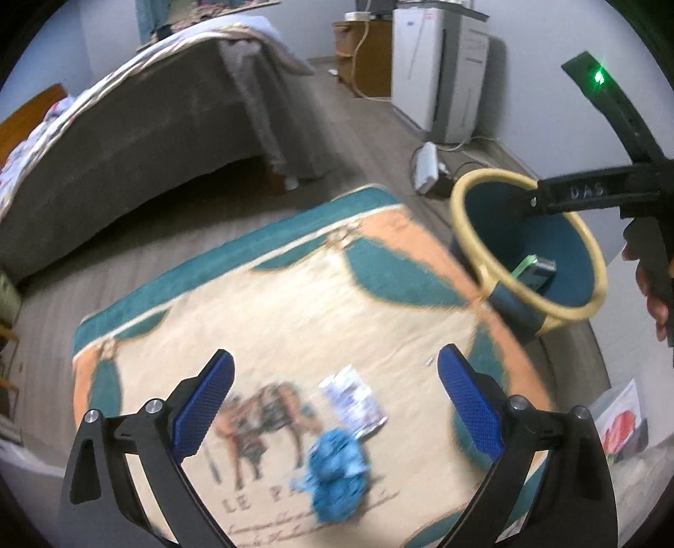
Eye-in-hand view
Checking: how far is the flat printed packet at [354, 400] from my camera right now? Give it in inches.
Approx. 7.4 inches
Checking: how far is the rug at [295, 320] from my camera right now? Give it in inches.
Approx. 9.5 inches
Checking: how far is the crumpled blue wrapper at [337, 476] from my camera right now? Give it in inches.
Approx. 5.7 inches
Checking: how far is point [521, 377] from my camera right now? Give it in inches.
Approx. 7.2 inches
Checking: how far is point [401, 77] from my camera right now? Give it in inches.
Approx. 33.1 inches
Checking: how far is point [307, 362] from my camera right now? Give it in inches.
Approx. 8.6 inches
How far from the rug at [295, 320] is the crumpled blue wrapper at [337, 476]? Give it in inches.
Approx. 5.7 inches
